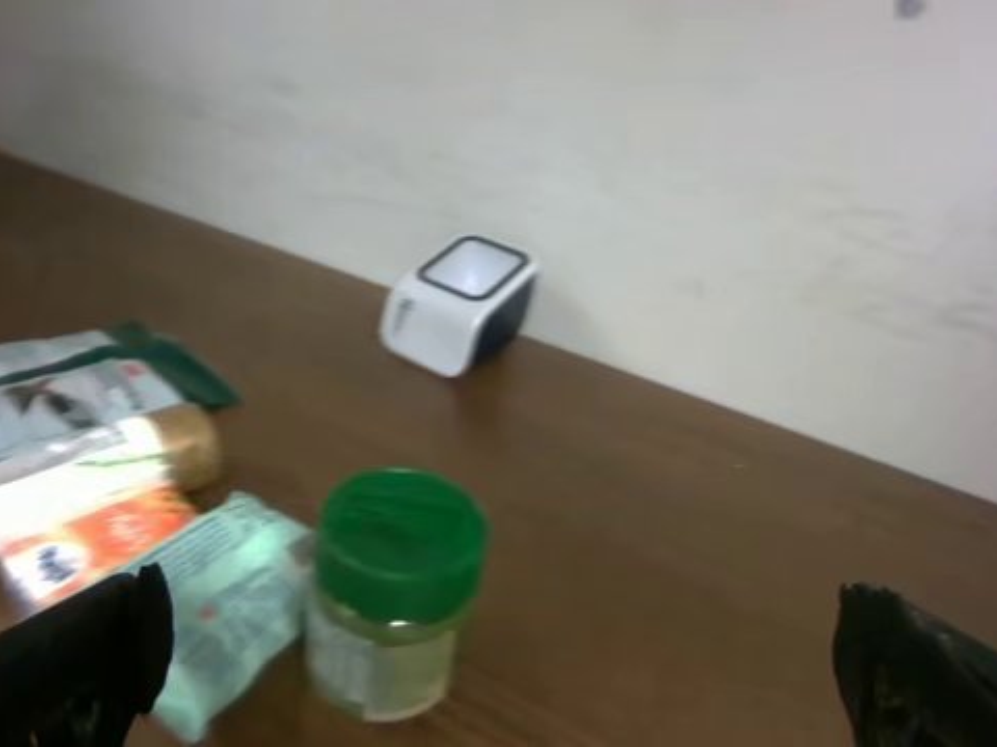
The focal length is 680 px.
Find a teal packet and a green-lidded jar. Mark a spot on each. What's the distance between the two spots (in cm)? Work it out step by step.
Teal packet: at (237, 559), depth ≈ 29.1 cm
Green-lidded jar: at (399, 561), depth ≈ 24.2 cm
Difference in the image plane ≈ 7.8 cm
Depth difference = 29.1 - 24.2 = 4.9 cm
Straight-line distance = sqrt(difference in the image plane^2 + depth difference^2) = sqrt(7.8^2 + 4.9^2) = 9.2 cm
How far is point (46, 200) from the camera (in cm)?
75.9
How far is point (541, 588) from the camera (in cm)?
36.2
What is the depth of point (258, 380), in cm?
49.8
